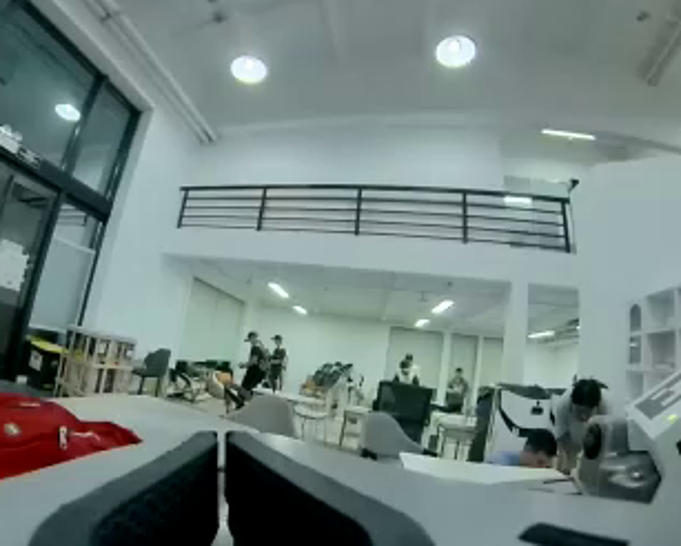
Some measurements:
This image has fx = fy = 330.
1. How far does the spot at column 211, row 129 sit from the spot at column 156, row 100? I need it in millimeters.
1220 millimeters
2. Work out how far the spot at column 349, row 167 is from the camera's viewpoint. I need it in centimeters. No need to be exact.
526 centimeters
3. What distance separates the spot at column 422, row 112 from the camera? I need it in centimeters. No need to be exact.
533 centimeters
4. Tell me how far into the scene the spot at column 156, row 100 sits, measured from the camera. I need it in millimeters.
4356 millimeters
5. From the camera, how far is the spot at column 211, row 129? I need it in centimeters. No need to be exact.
544 centimeters
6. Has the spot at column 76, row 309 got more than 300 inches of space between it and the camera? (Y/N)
N
